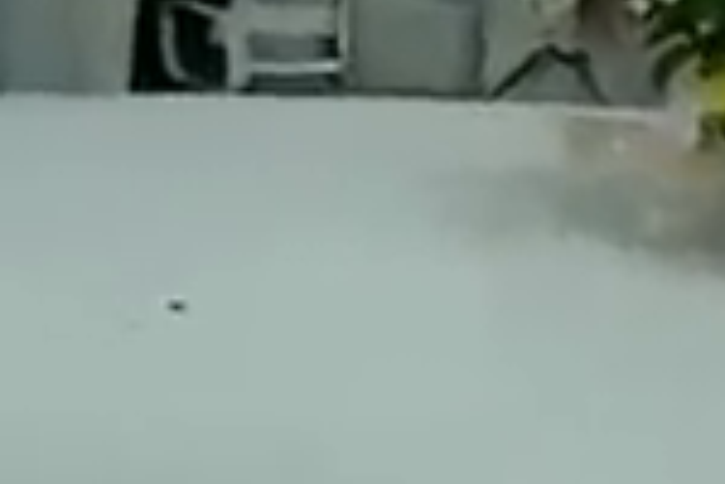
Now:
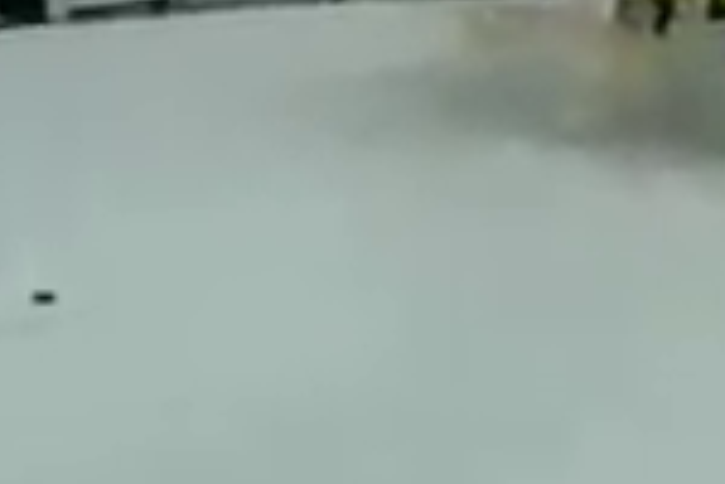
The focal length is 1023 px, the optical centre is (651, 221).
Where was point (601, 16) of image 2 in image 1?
[686, 138]
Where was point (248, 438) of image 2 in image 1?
[297, 416]
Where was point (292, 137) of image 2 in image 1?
[398, 217]
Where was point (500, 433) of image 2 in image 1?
[473, 439]
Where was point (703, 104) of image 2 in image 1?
out of view
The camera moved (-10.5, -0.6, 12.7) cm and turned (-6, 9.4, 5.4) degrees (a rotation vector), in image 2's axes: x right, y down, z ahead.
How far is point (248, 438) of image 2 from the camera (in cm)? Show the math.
Same point in image 1: (297, 416)
Lens distortion: too large to triangulate
Depth ≈ 31.1 cm
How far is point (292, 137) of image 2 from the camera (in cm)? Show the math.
Same point in image 1: (398, 217)
Lens distortion: too large to triangulate
Depth ≈ 64.5 cm
